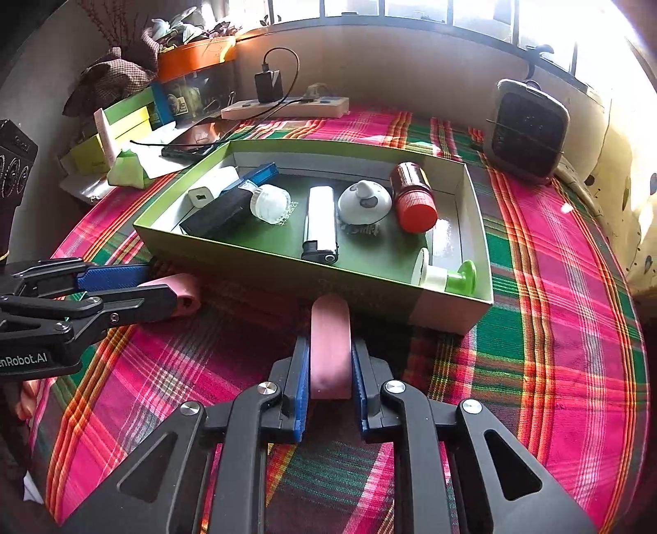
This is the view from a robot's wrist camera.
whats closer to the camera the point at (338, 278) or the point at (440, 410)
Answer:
the point at (440, 410)
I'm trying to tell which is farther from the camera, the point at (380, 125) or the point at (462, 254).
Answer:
the point at (380, 125)
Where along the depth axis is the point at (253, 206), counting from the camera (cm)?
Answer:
17.5 cm
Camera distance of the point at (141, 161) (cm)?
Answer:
22.5 cm
